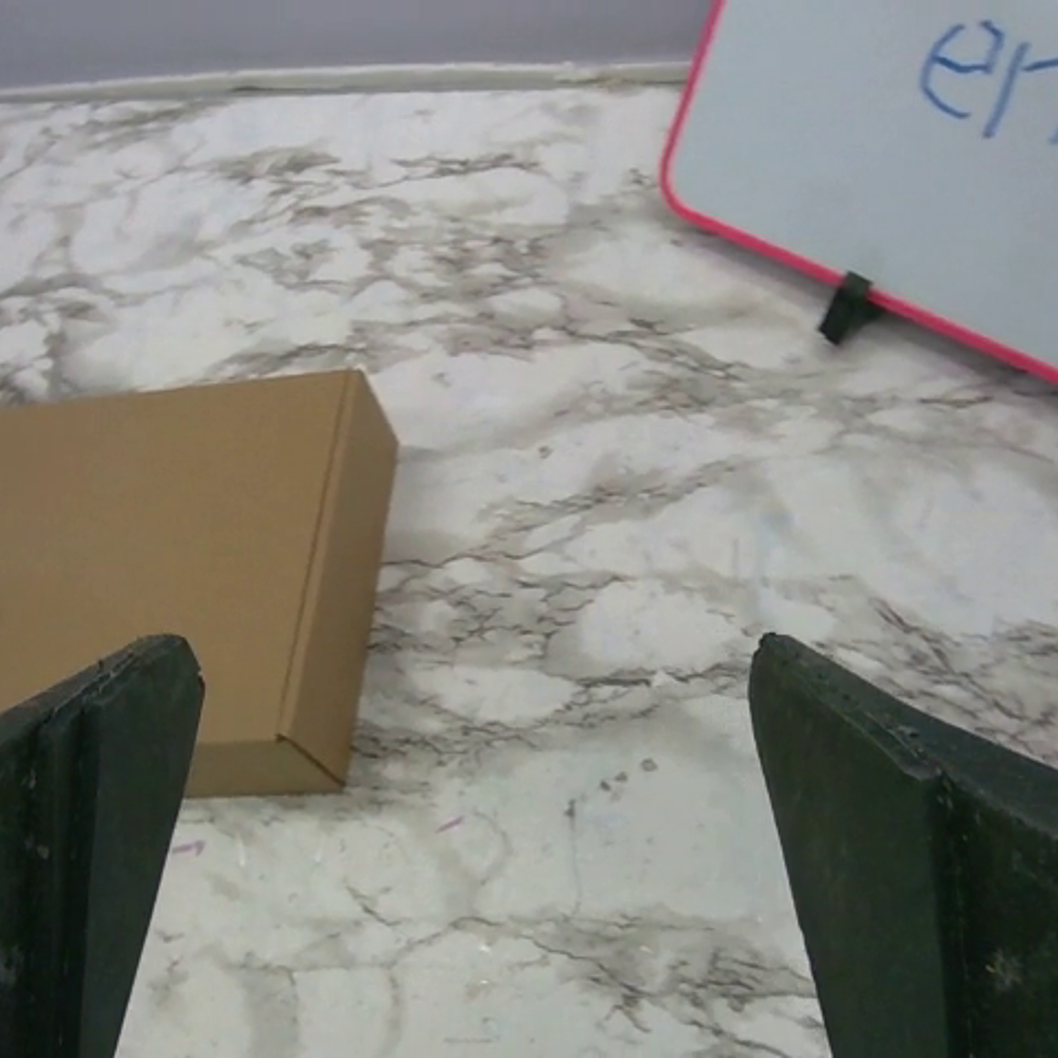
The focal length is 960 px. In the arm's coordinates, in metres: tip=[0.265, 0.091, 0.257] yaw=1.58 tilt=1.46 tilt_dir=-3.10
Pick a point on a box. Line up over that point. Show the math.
Box: at (87, 523)
Going straight down, the gripper lands at: (647, 950)
Gap right in the picture ≈ -0.233 m
Gap up in the picture ≈ 0.179 m
Picture right, in the arm's axes = (cos(yaw), sin(yaw)) = (cos(1.58), sin(1.58)) = (-0.009, 1.000)
Picture up, in the arm's axes = (-sin(yaw), cos(yaw)) = (-1.000, -0.009)
Move = gap right · picture right + gap up · picture up = -0.233 · (-0.009, 1.000) + 0.179 · (-1.000, -0.009) = (-0.177, -0.235) m
Target = tip + move = (0.265, 0.091) + (-0.177, -0.235) = (0.088, -0.144) m
Length of the move = √((-0.177)² + (-0.235)²) = 0.294 m
Lined up before the move (within 0.02 m)? 0.294 ≥ 0.02, so no
